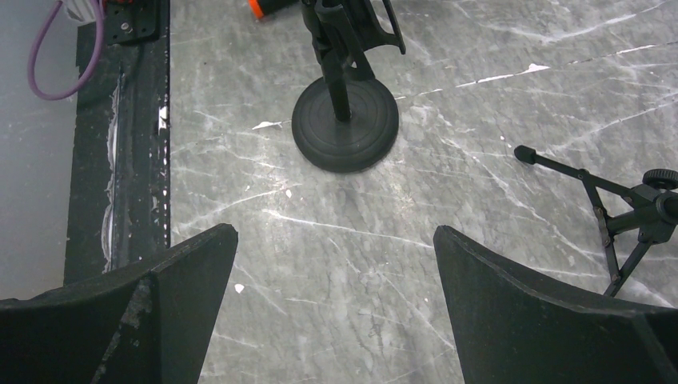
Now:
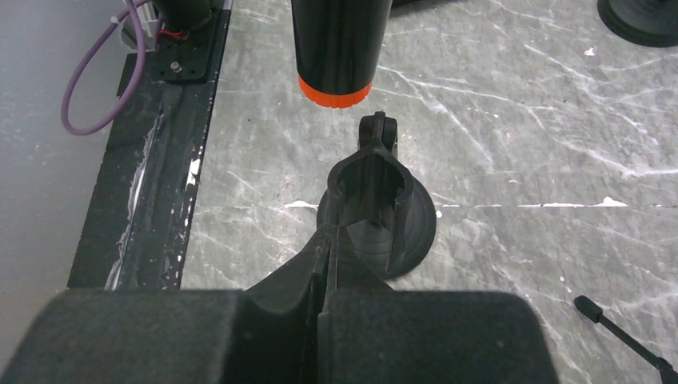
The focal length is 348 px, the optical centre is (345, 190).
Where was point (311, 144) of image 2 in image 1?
[265, 72]
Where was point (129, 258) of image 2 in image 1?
[119, 203]
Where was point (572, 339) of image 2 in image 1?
[516, 184]
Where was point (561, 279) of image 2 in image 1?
[501, 138]
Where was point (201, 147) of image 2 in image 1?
[165, 95]
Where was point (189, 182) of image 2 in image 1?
[161, 126]
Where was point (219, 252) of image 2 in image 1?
[200, 180]
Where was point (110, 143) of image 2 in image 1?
[79, 109]
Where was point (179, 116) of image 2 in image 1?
[140, 72]
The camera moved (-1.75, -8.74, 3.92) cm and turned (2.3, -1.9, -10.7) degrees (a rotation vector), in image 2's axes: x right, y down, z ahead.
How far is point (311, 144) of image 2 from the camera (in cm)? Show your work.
In image 1: (265, 72)
Lens distortion: small
Without the rotation = (265, 72) rotated by (-2.3, 1.9, 10.7) degrees = (299, 77)
Disparity in y = 77 - 144 = -67 px
Pixels from centre = 77 - 190 = -113 px
Depth = (focal length × move down - pixels from centre × move ahead) / disparity = (348 × (-8.74) - (-113) × 3.92) / (-67) = (-3041.52 - (-442.96)) / (-67) = -2598.56 / (-67) = 38.8 cm
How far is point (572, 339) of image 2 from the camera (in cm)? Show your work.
In image 1: (516, 184)
Lens distortion: small
Without the rotation = (516, 184) rotated by (-2.3, 1.9, 10.7) degrees = (528, 231)
Disparity in y = 231 - 339 = -108 px
Pixels from centre = 231 - 190 = 41 px
Depth = (focal length × move down - pixels from centre × move ahead) / disparity = (348 × (-8.74) - 41 × 3.92) / (-108) = (-3041.52 - 160.72) / (-108) = -3202.24 / (-108) = 29.7 cm
